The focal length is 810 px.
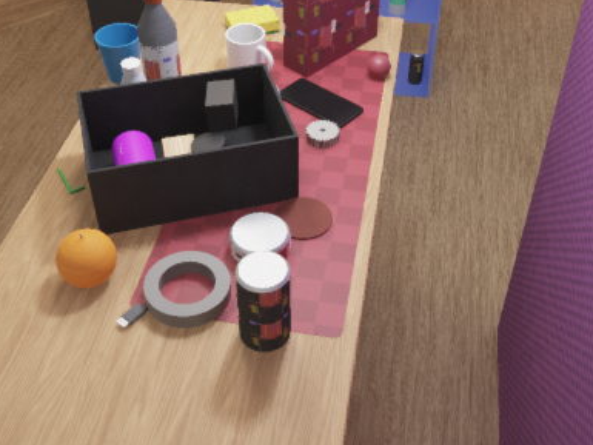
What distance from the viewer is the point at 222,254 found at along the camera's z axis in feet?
3.761

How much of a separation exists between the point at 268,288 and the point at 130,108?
1.561ft

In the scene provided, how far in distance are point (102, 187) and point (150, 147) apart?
150mm

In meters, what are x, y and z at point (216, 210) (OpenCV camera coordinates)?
(-0.120, -0.019, 1.201)

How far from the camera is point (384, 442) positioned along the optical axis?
1.995 metres

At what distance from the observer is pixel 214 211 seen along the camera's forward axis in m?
1.202

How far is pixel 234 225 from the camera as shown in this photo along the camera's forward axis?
1139 mm

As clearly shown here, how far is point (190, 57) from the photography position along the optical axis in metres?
1.514

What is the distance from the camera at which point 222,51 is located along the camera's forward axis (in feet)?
5.019

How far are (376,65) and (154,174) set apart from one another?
510 mm

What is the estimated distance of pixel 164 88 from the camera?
1259 mm

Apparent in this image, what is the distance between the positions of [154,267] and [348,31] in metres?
0.642

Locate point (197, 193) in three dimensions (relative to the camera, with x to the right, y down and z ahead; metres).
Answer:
(-0.144, -0.043, 1.168)

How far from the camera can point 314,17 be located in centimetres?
139.2

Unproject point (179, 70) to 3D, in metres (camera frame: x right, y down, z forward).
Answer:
(-0.203, -0.263, 1.373)

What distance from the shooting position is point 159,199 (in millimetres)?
1156
